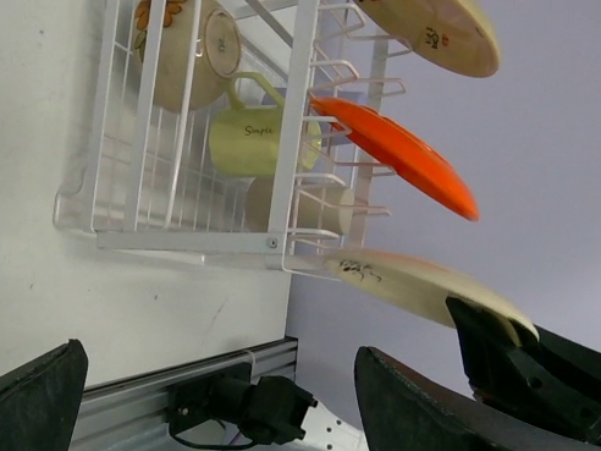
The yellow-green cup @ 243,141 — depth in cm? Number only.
53.3
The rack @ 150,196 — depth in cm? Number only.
54.5
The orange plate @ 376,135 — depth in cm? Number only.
31.2
